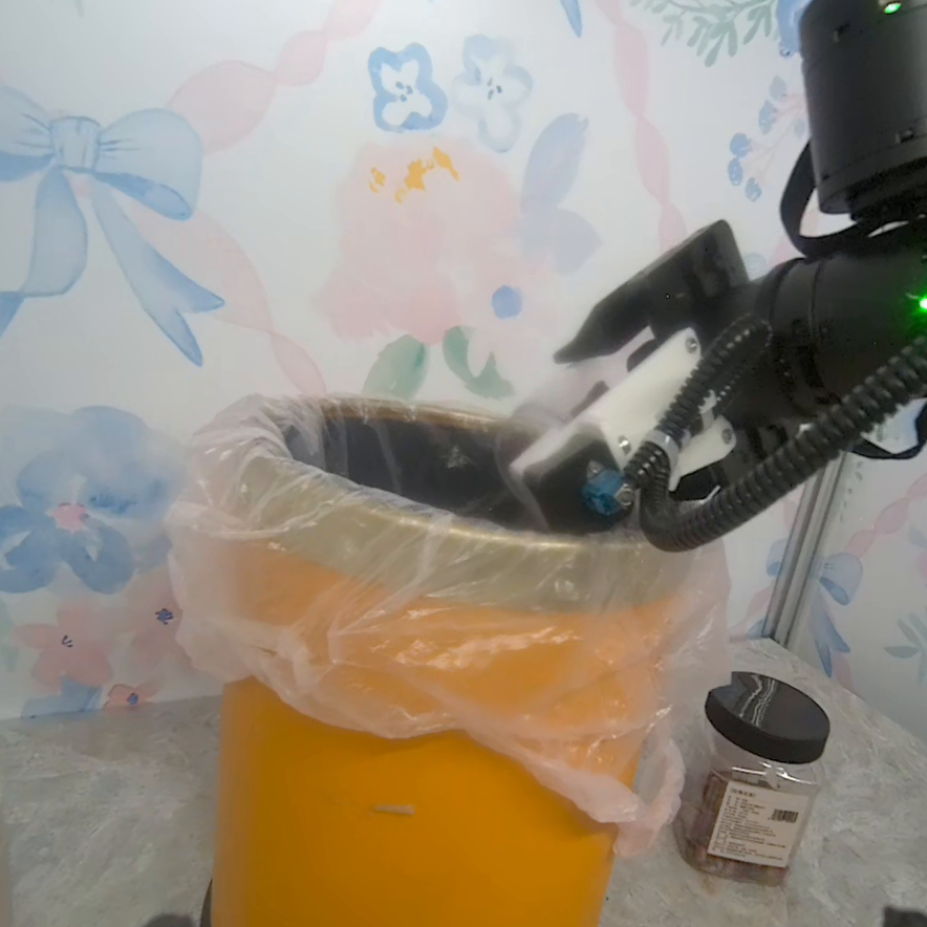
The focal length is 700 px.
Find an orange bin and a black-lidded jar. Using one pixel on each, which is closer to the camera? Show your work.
Orange bin: pixel (413, 872), depth ≈ 29.1 cm
Black-lidded jar: pixel (770, 728), depth ≈ 47.2 cm
Comparison: 29.1 < 47.2
Closer to the camera: orange bin
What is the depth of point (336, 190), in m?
0.532
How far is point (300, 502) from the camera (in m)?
0.252
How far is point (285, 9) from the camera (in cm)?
48.2
